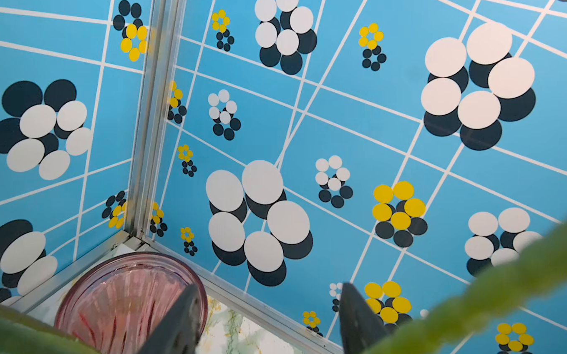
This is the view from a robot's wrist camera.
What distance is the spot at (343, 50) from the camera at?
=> 39.2 cm
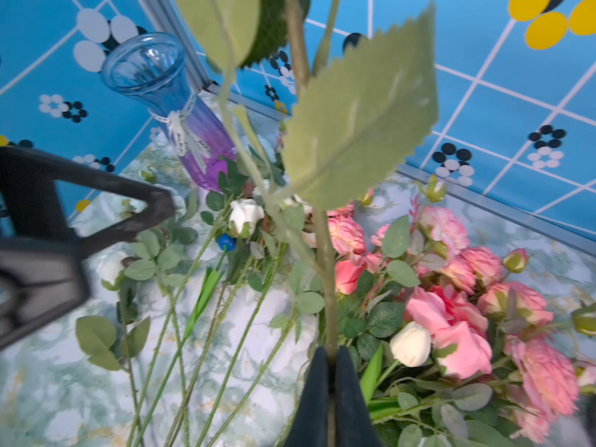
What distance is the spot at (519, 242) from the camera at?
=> 37.4 cm
